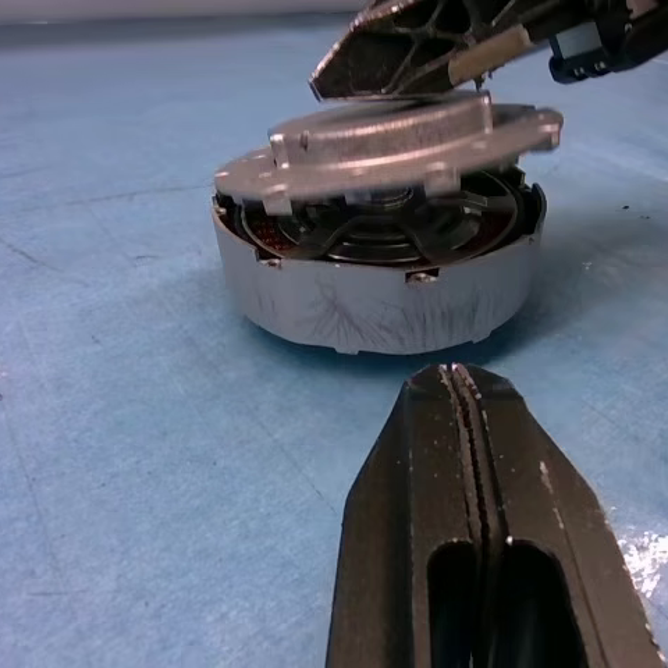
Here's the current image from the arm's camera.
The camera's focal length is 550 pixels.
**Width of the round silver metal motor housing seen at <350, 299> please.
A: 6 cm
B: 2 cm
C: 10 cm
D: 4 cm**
A

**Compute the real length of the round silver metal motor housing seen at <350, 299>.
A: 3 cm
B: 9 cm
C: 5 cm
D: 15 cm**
B

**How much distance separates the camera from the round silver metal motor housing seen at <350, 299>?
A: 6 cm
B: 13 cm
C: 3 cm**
B

